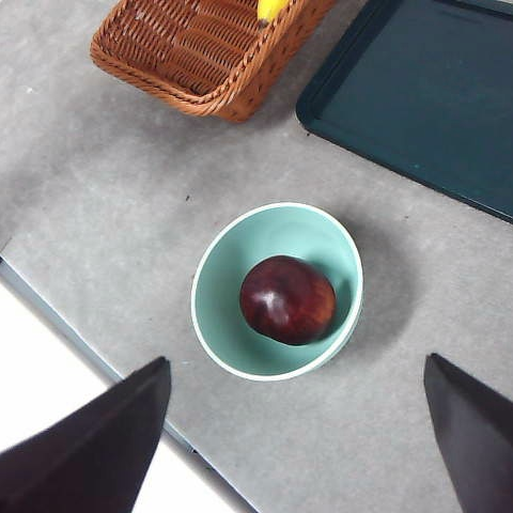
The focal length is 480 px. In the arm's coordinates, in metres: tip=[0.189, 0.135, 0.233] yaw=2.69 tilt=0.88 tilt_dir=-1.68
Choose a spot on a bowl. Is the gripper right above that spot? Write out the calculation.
Bowl: at (222, 280)
Going straight down, the gripper lands at: (422, 439)
Gap right in the image ≈ -0.130 m
Gap up in the image ≈ 0.112 m
Image right, in the arm's axes = (cos(yaw), sin(yaw)) = (cos(2.69), sin(2.69)) = (-0.900, 0.436)
Image up, in the arm's axes = (-sin(yaw), cos(yaw)) = (-0.436, -0.900)
Move = gap right × image right + gap up × image up = -0.130 × (-0.900, 0.436) + 0.112 × (-0.436, -0.900) = (0.068, -0.157) m
New position = tip + move = (0.189, 0.135) + (0.068, -0.157) = (0.257, -0.022) m
Length of the move = √(0.068² + (-0.157)²) = 0.171 m
Lined up (within 0.02 m)? 0.171 ≥ 0.02, so no
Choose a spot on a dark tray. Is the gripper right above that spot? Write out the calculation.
Dark tray: at (481, 107)
Going straight down, the gripper lands at: (422, 439)
Gap right in the image ≈ 0.069 m
Gap up in the image ≈ 0.230 m
Image right, in the arm's axes = (cos(yaw), sin(yaw)) = (cos(2.69), sin(2.69)) = (-0.900, 0.436)
Image up, in the arm's axes = (-sin(yaw), cos(yaw)) = (-0.436, -0.900)
Move = gap right × image right + gap up × image up = 0.069 × (-0.900, 0.436) + 0.230 × (-0.436, -0.900) = (-0.162, -0.177) m
New position = tip + move = (0.189, 0.135) + (-0.162, -0.177) = (0.027, -0.042) m
Length of the move = √((-0.162)² + (-0.177)²) = 0.240 m
Lined up (within 0.02 m)? 0.240 ≥ 0.02, so no
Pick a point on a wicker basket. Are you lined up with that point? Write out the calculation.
Wicker basket: at (198, 55)
Going straight down, the gripper lands at: (422, 439)
Gap right in the image ≈ -0.178 m
Gap up in the image ≈ 0.363 m
Image right, in the arm's axes = (cos(yaw), sin(yaw)) = (cos(2.69), sin(2.69)) = (-0.900, 0.436)
Image up, in the arm's axes = (-sin(yaw), cos(yaw)) = (-0.436, -0.900)
Move = gap right × image right + gap up × image up = -0.178 × (-0.900, 0.436) + 0.363 × (-0.436, -0.900) = (0.002, -0.404) m
New position = tip + move = (0.189, 0.135) + (0.002, -0.404) = (0.191, -0.269) m
Length of the move = √(0.002² + (-0.404)²) = 0.404 m
Lined up (within 0.02 m)? 0.404 ≥ 0.02, so no
